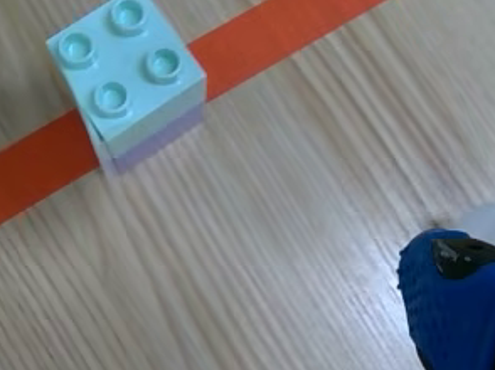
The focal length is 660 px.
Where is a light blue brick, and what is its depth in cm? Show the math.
Position in the image: (130, 74)
Opposite edges: (76, 102), (179, 38)
Apparent size = sqrt((179 - 76)^2 + (102 - 38)^2) = 121 px
Real size ≈ 3.1 cm
Depth = focal length * real size / apparent size = 660 * 3.1 / 121 = 16.9 cm
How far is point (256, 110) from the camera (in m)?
0.21
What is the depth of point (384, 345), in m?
0.21
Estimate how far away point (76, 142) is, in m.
0.21
